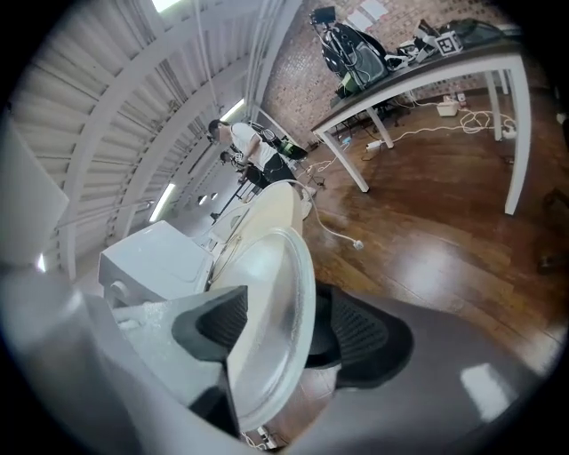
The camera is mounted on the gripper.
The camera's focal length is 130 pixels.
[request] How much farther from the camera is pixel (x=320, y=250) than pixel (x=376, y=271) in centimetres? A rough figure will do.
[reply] 45 centimeters
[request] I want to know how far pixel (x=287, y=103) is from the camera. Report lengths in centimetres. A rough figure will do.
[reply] 278 centimeters
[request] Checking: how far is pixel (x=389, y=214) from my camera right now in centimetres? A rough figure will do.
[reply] 78 centimeters
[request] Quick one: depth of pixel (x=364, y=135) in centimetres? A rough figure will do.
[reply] 170 centimeters
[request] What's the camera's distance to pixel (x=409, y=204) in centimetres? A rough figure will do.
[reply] 69 centimeters
